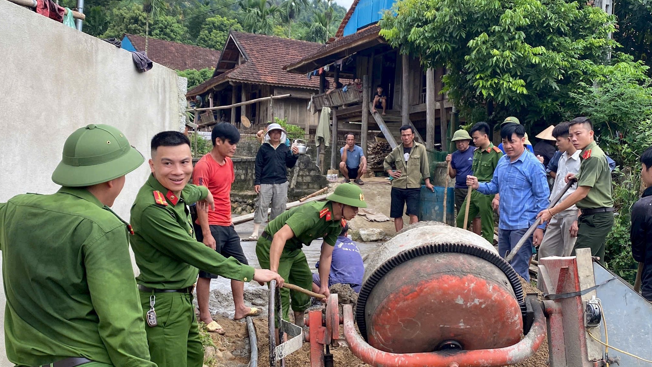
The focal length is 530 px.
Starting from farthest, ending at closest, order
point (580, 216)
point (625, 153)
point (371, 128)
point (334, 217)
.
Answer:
point (371, 128) → point (625, 153) → point (580, 216) → point (334, 217)

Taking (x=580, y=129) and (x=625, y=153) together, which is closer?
(x=580, y=129)

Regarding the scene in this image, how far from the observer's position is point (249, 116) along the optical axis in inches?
941

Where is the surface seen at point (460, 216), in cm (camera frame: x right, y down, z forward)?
(184, 44, 711)

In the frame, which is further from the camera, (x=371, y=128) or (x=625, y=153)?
(x=371, y=128)

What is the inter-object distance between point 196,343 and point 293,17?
4421 cm

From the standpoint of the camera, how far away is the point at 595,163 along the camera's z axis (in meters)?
4.72

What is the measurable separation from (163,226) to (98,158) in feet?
2.77

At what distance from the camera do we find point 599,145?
8.22 m

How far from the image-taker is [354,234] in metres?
10.1

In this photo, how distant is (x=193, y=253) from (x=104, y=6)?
1309 inches

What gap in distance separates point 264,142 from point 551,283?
230 inches

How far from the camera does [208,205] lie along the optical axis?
4.33m

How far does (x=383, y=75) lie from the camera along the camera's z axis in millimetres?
16608

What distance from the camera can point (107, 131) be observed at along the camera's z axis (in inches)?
83.9

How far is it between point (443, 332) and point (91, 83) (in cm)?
373

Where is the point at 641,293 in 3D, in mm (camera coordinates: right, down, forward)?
(2316, 809, 3740)

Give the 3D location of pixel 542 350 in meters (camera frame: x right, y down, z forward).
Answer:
(1.80, 1.39, 4.29)

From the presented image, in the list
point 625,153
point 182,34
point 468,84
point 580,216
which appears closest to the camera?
point 580,216

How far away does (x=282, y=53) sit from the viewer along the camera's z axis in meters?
24.8

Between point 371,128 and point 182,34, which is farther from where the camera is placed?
point 182,34

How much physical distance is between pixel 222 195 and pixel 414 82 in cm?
1059

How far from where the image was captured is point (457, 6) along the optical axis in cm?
939
